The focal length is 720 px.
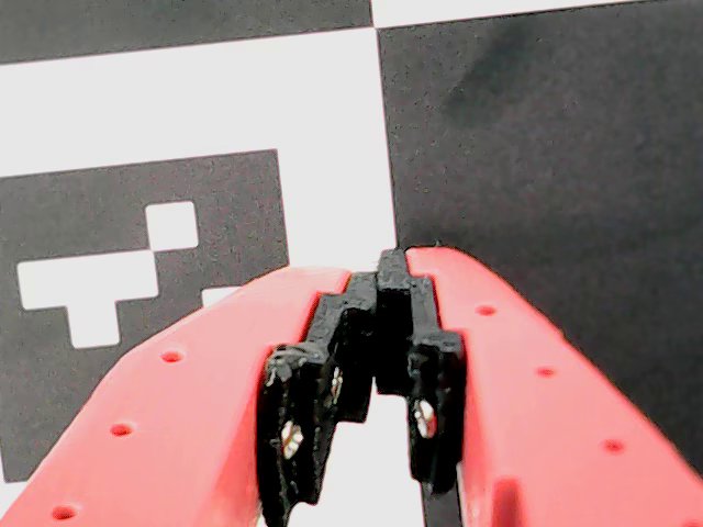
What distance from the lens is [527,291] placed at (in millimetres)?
71

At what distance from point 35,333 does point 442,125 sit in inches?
1.82

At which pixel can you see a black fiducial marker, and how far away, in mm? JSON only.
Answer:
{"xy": [144, 265], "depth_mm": 71}

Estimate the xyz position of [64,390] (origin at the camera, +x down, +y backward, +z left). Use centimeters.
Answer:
(1.4, -7.3, 3.2)

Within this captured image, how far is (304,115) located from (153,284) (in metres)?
0.023

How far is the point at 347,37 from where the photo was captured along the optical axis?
6.9 cm

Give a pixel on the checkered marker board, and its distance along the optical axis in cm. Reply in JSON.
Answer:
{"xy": [549, 142], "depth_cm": 7.0}

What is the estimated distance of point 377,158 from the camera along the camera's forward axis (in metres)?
0.070

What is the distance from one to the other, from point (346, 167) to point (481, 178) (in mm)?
13

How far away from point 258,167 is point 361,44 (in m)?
0.016

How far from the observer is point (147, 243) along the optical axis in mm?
71

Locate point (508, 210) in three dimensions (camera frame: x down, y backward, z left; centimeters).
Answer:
(-0.5, -7.0, -1.3)

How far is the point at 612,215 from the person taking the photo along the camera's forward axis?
0.070 m

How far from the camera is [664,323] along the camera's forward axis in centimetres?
7.1

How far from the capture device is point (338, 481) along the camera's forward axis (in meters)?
0.073

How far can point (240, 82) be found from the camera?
0.070 m
